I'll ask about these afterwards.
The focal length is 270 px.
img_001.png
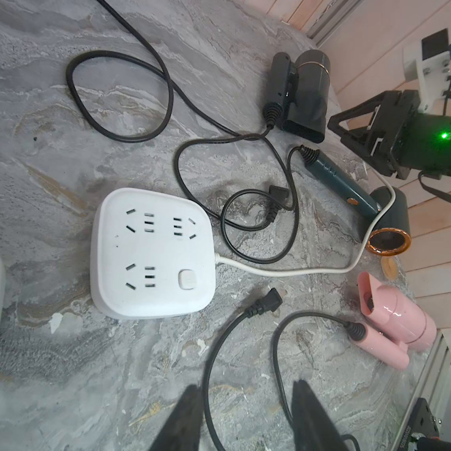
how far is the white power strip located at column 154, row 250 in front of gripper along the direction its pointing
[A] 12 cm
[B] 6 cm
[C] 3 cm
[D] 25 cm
A
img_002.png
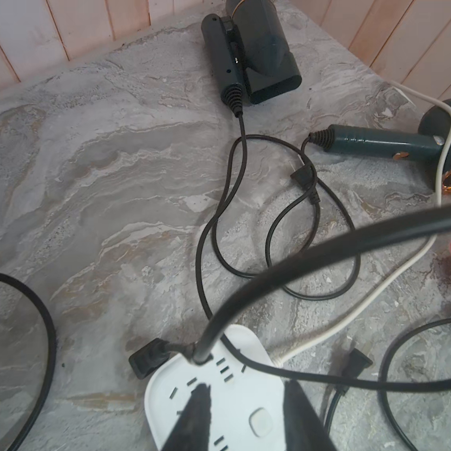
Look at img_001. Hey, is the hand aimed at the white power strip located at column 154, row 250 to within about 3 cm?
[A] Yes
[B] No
B
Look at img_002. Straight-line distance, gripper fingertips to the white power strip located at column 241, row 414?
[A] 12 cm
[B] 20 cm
A
